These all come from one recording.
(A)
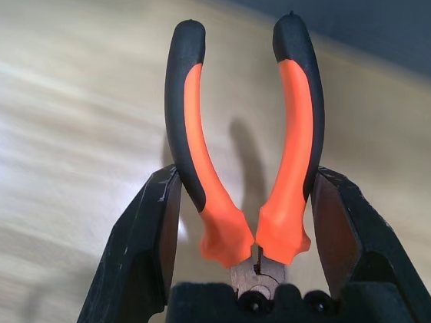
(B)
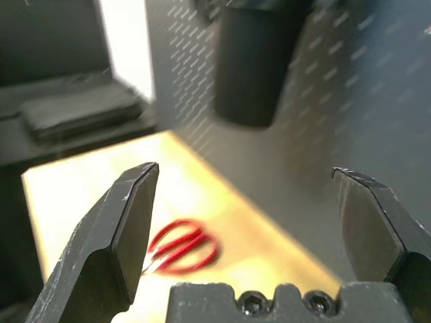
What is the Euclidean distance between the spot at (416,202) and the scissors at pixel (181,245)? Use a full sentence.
The Euclidean distance from the spot at (416,202) to the scissors at pixel (181,245) measures 28.1 centimeters.
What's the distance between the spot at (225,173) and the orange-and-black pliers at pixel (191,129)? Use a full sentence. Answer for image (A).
Measured in 3D, the distance from the spot at (225,173) to the orange-and-black pliers at pixel (191,129) is 6.4 centimeters.
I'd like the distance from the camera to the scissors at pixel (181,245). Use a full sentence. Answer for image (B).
Seen from the camera, the scissors at pixel (181,245) lies at a depth of 41.4 centimeters.
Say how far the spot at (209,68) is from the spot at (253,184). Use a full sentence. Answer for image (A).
The actual distance between the spot at (209,68) and the spot at (253,184) is close to 7.7 centimeters.
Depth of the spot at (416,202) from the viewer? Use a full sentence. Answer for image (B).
From where the picture was taken, the spot at (416,202) is about 24.8 centimeters away.
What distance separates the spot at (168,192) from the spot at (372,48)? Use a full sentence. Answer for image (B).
The 3D distance between the spot at (168,192) and the spot at (372,48) comes to 36.5 centimeters.
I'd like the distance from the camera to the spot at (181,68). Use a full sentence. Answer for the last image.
The camera sees the spot at (181,68) at a depth of 53.5 centimeters.
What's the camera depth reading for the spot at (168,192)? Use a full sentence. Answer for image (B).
Looking through the camera, the spot at (168,192) is about 50.9 centimeters away.
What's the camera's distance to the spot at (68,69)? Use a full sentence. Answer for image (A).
Measured from the camera, the spot at (68,69) is 17.9 centimeters away.
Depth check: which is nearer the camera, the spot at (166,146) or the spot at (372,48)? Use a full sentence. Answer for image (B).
For the spot at (166,146) versus the spot at (372,48), closer to the camera is the spot at (372,48).
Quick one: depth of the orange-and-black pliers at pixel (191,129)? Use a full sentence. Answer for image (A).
The estimated depth of the orange-and-black pliers at pixel (191,129) from the camera is 11.0 centimeters.
